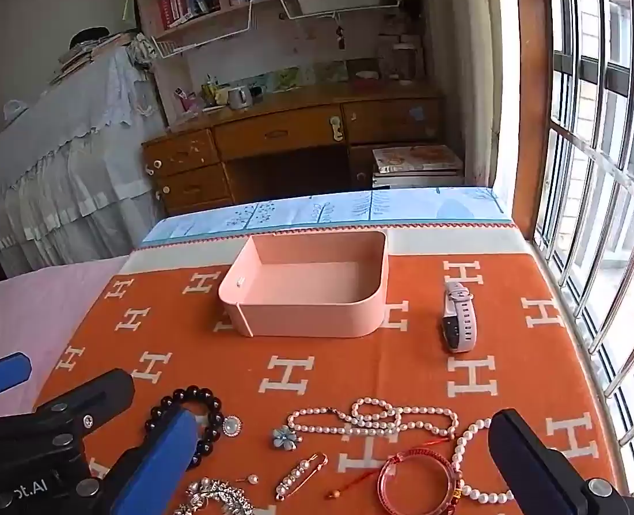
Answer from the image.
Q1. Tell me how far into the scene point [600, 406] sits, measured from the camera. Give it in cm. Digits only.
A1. 50.6

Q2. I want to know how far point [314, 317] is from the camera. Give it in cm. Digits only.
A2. 34.2

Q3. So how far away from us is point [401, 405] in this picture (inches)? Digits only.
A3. 10.8

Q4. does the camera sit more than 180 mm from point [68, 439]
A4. No.

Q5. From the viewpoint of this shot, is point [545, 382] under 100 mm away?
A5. No.

